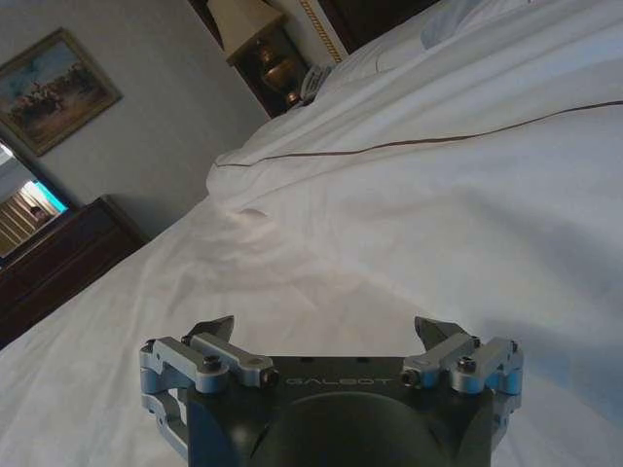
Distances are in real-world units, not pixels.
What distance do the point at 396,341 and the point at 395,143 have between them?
22.4 cm

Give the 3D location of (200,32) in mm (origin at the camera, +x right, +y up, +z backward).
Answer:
(-892, 1704, -3153)

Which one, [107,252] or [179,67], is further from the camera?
[179,67]

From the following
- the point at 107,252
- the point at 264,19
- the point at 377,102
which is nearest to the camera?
the point at 377,102

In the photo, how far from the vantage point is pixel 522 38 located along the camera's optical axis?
38.2 centimetres

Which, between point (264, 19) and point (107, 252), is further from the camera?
point (107, 252)

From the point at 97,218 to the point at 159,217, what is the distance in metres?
0.635

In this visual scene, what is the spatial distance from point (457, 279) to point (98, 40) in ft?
11.498

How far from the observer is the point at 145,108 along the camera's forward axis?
309.1 cm

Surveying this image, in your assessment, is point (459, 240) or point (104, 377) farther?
point (104, 377)

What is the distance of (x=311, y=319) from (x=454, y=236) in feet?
0.614

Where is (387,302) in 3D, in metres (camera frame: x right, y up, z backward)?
(0.072, -0.058, -0.339)

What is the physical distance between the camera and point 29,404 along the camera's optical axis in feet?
2.287

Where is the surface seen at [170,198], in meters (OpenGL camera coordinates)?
(-1.171, 0.324, -3.271)

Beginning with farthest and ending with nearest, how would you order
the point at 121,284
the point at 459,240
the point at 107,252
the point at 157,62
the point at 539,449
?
1. the point at 157,62
2. the point at 107,252
3. the point at 121,284
4. the point at 459,240
5. the point at 539,449

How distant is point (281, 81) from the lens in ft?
7.299

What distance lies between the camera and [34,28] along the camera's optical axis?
9.014 ft

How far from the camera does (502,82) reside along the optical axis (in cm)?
33.4

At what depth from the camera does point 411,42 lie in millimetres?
1098

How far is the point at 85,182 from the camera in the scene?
301.1 cm

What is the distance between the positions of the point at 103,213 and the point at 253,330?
2621 mm

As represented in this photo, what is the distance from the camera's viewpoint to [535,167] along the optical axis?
242mm

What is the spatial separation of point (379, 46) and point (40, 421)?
1.452m
